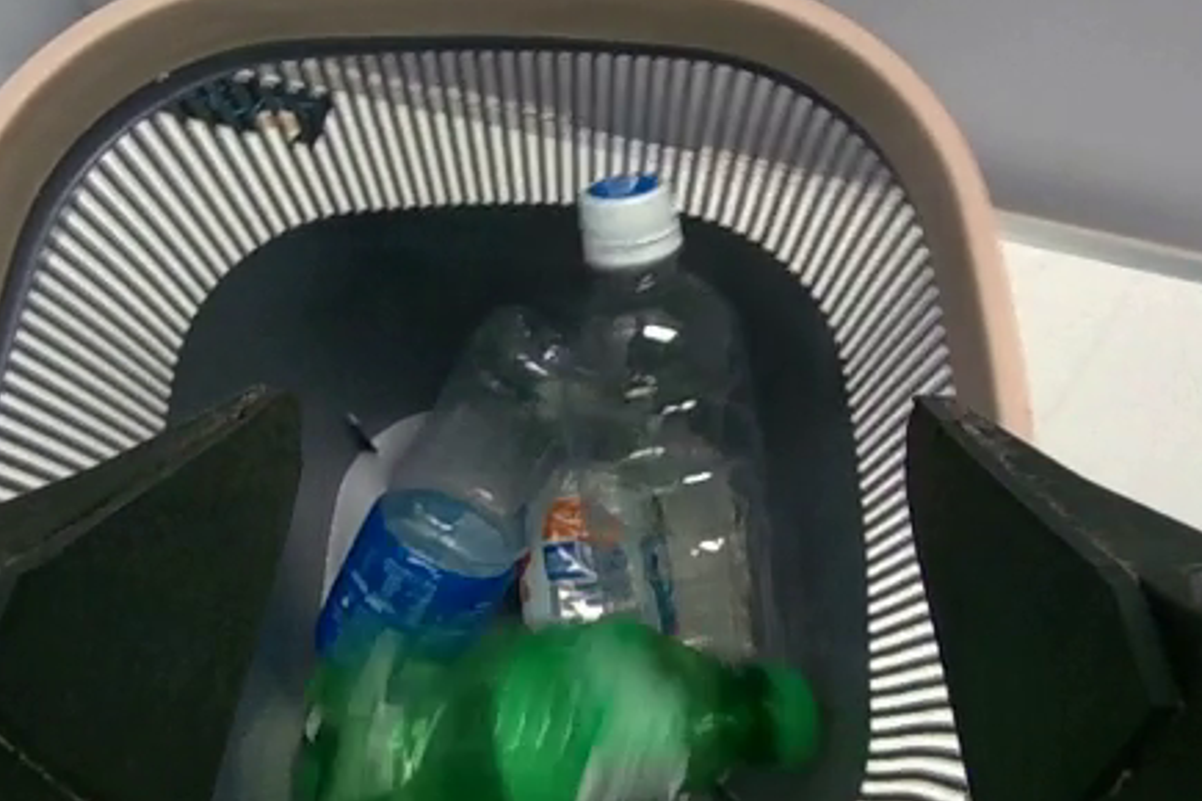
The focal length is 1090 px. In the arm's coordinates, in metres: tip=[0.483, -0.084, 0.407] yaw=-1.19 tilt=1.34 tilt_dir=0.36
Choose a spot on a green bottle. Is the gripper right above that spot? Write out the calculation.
Green bottle: pixel (562, 736)
Where the gripper would land: (566, 644)
Error right in the image ≈ 0.000 m
Error up in the image ≈ -0.028 m
Image right, in the arm's axes = (cos(yaw), sin(yaw)) = (cos(-1.19), sin(-1.19)) = (0.372, -0.928)
Image up, in the arm's axes = (-sin(yaw), cos(yaw)) = (0.928, 0.372)
Move = error right × image right + error up × image up = 0.000 × (0.372, -0.928) + (-0.028) × (0.928, 0.372) = (-0.026, -0.010) m
Goal = tip + move = (0.483, -0.084) + (-0.026, -0.010) = (0.457, -0.094) m
Distance to move = √((-0.026)² + (-0.010)²) = 0.028 m
Lined up (within 0.02 m)? 0.028 ≥ 0.02, so no
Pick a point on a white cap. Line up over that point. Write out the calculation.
White cap: pixel (631, 225)
Where the gripper would land: (566, 644)
Error right in the image ≈ 0.015 m
Error up in the image ≈ 0.118 m
Image right, in the arm's axes = (cos(yaw), sin(yaw)) = (cos(-1.19), sin(-1.19)) = (0.372, -0.928)
Image up, in the arm's axes = (-sin(yaw), cos(yaw)) = (0.928, 0.372)
Move = error right × image right + error up × image up = 0.015 × (0.372, -0.928) + 0.118 × (0.928, 0.372) = (0.115, 0.030) m
Goal = tip + move = (0.483, -0.084) + (0.115, 0.030) = (0.598, -0.054) m
Distance to move = √(0.115² + 0.030²) = 0.119 m
Lined up to begin with (within 0.02 m)? 0.119 ≥ 0.02, so no
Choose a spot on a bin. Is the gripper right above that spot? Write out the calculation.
Bin: pixel (280, 169)
Where the gripper would land: (566, 644)
Error right in the image ≈ -0.094 m
Error up in the image ≈ 0.129 m
Image right, in the arm's axes = (cos(yaw), sin(yaw)) = (cos(-1.19), sin(-1.19)) = (0.372, -0.928)
Image up, in the arm's axes = (-sin(yaw), cos(yaw)) = (0.928, 0.372)
Move = error right × image right + error up × image up = -0.094 × (0.372, -0.928) + 0.129 × (0.928, 0.372) = (0.085, 0.135) m
Goal = tip + move = (0.483, -0.084) + (0.085, 0.135) = (0.568, 0.051) m
Distance to move = √(0.085² + 0.135²) = 0.160 m
Lined up (within 0.02 m)? 0.160 ≥ 0.02, so no
